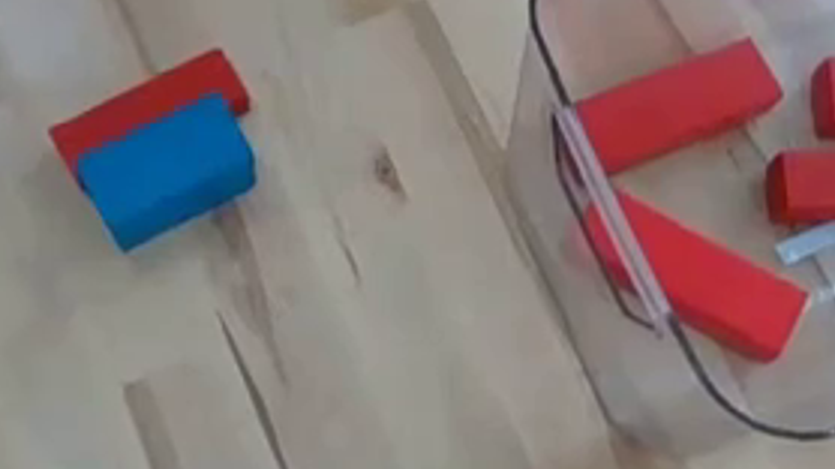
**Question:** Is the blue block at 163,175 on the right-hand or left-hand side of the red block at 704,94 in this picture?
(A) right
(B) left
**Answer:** (B) left

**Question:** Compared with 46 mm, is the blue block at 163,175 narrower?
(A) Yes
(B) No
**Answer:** (A) Yes

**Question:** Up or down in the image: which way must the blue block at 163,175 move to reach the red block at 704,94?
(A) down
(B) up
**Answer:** (B) up

